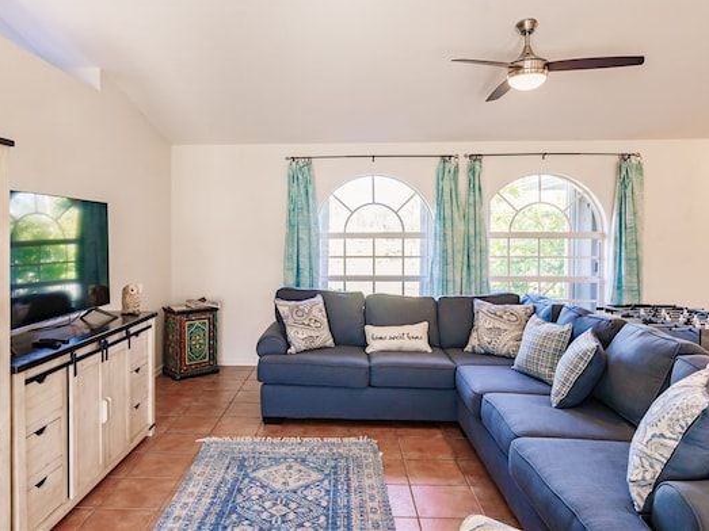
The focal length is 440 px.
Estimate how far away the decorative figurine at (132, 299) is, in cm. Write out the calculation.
Edge pixels: (131, 283), (131, 314)
Physical size ≈ 22.4 cm
Size in the image = 314 − 283 = 31 px
Distance = focal length × physical size ÷ size in the image = 440 × 22.4 ÷ 31 = 317.9 cm
